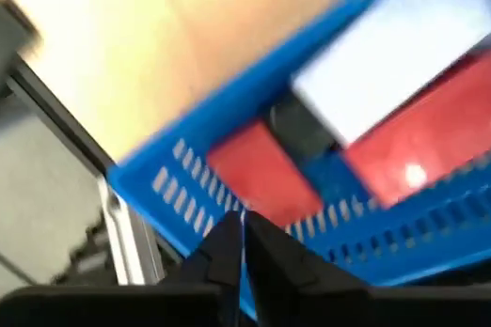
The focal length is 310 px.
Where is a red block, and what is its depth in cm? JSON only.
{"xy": [254, 168], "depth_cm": 16.5}
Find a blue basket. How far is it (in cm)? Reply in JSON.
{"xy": [442, 231], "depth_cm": 13.1}
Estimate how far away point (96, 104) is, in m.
0.167
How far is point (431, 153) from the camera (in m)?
0.120
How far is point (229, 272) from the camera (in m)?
0.063
